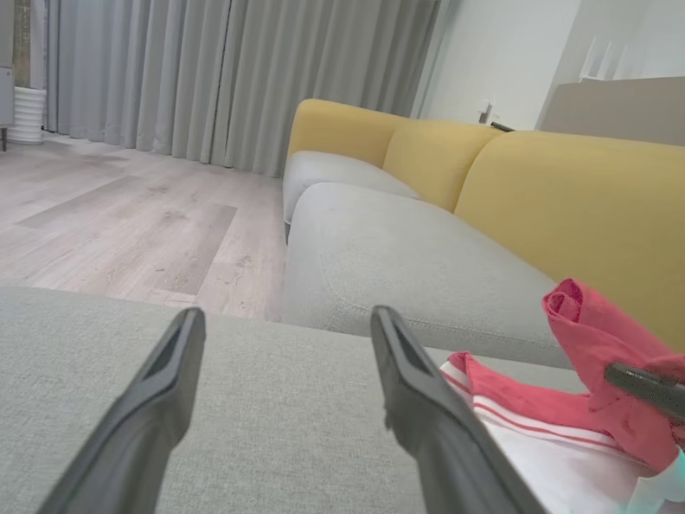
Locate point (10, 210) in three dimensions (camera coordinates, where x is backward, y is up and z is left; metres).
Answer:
(-1.458, 0.185, 1.264)

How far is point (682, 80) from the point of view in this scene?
1.27 meters

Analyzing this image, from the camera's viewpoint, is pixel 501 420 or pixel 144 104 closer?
pixel 501 420

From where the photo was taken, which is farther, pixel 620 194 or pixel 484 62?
pixel 484 62

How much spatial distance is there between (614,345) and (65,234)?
1612mm

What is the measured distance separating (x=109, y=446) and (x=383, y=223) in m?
0.98

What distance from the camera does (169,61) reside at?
325.7 centimetres

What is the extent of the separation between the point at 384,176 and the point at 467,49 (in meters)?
1.18

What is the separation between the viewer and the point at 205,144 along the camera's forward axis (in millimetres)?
3485

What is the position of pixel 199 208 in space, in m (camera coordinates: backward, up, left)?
(-2.121, 0.250, 0.737)

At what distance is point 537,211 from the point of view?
3.976ft

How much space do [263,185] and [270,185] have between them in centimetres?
7.4

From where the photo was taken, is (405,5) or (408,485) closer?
(408,485)

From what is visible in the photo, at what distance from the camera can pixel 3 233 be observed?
4.168ft

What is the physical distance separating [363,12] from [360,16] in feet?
0.13

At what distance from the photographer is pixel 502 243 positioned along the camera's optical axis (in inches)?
52.30

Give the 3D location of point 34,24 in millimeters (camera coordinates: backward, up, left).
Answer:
(-2701, 1622, 2119)

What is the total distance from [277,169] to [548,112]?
2263mm

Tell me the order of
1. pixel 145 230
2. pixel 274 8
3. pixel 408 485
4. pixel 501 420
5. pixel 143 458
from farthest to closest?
pixel 274 8
pixel 145 230
pixel 501 420
pixel 408 485
pixel 143 458

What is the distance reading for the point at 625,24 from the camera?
178.3 cm

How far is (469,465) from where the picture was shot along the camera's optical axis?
6.6 cm

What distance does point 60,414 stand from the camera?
225 millimetres

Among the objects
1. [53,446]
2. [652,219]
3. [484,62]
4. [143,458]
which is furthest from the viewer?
[484,62]
